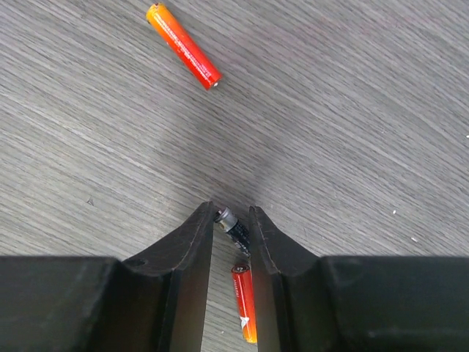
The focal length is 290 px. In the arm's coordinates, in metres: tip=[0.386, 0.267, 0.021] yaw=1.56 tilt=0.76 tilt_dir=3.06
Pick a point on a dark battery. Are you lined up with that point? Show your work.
Dark battery: pixel (229, 223)
Where the gripper would land if it went straight down: (230, 210)
Gap right in the picture ≈ -0.001 m
Gap up in the picture ≈ -0.006 m
Picture right, in the arm's axes = (cos(yaw), sin(yaw)) = (cos(1.56), sin(1.56)) = (0.011, 1.000)
Picture up, in the arm's axes = (-sin(yaw), cos(yaw)) = (-1.000, 0.011)
Move = gap right × picture right + gap up × picture up = -0.001 × (0.011, 1.000) + (-0.006) × (-1.000, 0.011) = (0.006, -0.001) m
Target = tip + move = (0.386, 0.267) + (0.006, -0.001) = (0.392, 0.266) m
Length of the move = √(0.006² + (-0.001)²) = 0.006 m
Lined up (within 0.02 m)? 0.006 < 0.02, so yes
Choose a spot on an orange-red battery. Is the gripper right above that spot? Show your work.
Orange-red battery: pixel (160, 17)
Where the gripper would land if it went straight down: (230, 210)
Gap right in the picture ≈ -0.033 m
Gap up in the picture ≈ 0.090 m
Picture right, in the arm's axes = (cos(yaw), sin(yaw)) = (cos(1.56), sin(1.56)) = (0.011, 1.000)
Picture up, in the arm's axes = (-sin(yaw), cos(yaw)) = (-1.000, 0.011)
Move = gap right × picture right + gap up × picture up = -0.033 × (0.011, 1.000) + 0.090 × (-1.000, 0.011) = (-0.090, -0.032) m
Target = tip + move = (0.386, 0.267) + (-0.090, -0.032) = (0.296, 0.235) m
Length of the move = √((-0.090)² + (-0.032)²) = 0.096 m
Lined up (within 0.02 m)? 0.096 ≥ 0.02, so no
